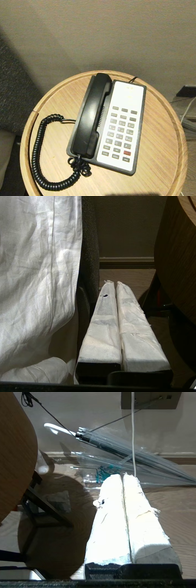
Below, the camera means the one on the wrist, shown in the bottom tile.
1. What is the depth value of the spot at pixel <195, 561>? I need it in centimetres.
Close to 66 centimetres.
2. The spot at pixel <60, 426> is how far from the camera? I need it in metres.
0.65 metres from the camera.
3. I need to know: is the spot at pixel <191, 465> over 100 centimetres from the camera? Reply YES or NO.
NO
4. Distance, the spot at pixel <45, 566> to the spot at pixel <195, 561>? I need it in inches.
roughly 23 inches
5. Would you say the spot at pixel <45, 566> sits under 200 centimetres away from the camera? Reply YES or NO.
YES
